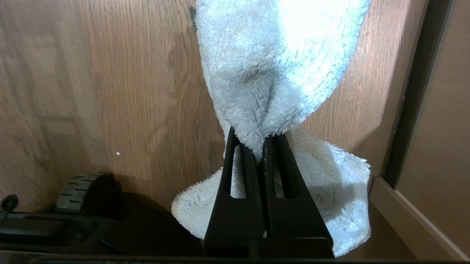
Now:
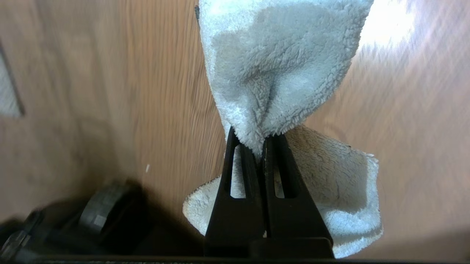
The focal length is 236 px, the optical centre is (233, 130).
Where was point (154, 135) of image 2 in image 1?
[121, 117]
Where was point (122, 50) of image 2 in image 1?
[84, 42]
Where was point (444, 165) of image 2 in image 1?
[347, 82]
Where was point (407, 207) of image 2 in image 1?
[336, 126]
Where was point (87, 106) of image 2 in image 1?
[52, 104]
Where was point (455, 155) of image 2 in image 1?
[351, 73]
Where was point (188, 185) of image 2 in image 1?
[159, 161]
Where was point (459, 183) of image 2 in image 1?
[361, 95]
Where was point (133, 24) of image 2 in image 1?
[93, 18]
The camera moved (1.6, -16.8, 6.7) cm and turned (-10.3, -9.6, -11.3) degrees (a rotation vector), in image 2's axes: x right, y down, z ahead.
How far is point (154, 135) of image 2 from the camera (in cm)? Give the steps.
Match in image 1: (121, 117)
Lens distortion: small
With the camera's turn undone = (121, 117) rotated by (10.3, 9.6, 11.3) degrees = (172, 58)
Shift in y = 58 - 135 = -77 px
Pixels from centre = 58 - 130 = -72 px
Depth = (focal length * move down - pixels from centre * move ahead) / shift = (236 * (-16.8) - (-72) * 6.7) / (-77) = (-3964.8 - (-482.4)) / (-77) = -3482.4 / (-77) = 45.2 cm
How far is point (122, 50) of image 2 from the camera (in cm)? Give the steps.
Match in image 1: (84, 42)
Lens distortion: small
With the camera's turn undone = (84, 42) rotated by (10.3, 9.6, 11.3) degrees = (147, -25)
Shift in y = -25 - 50 = -75 px
Pixels from centre = -25 - 130 = -155 px
Depth = (focal length * move down - pixels from centre * move ahead) / shift = (236 * (-16.8) - (-155) * 6.7) / (-75) = (-3964.8 - (-1038.5)) / (-75) = -2926.3 / (-75) = 39.0 cm
